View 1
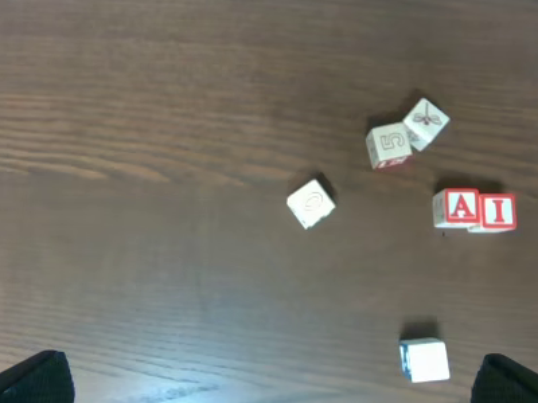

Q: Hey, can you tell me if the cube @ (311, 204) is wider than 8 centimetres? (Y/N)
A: N
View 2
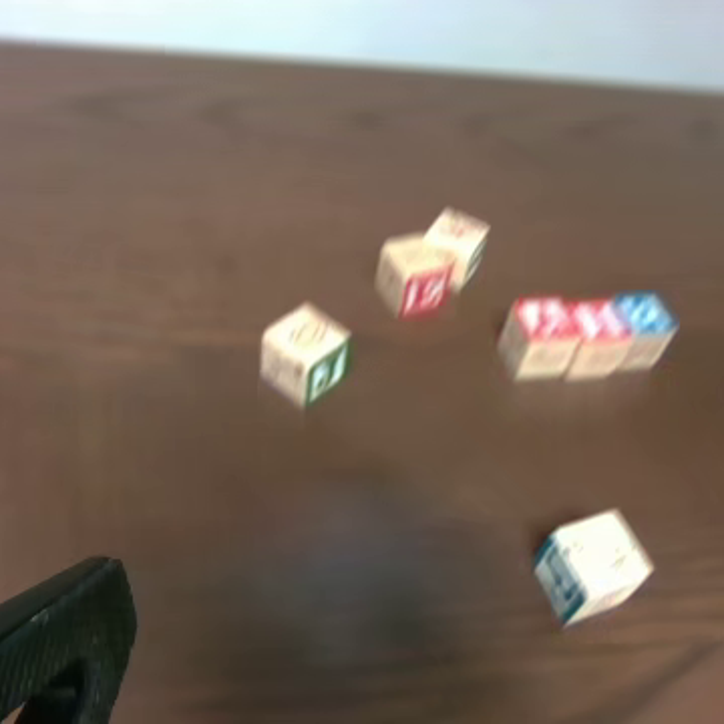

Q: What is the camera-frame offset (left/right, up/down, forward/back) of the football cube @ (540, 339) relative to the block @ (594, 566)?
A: 0.7 centimetres to the left / 9.2 centimetres up / 8.5 centimetres forward
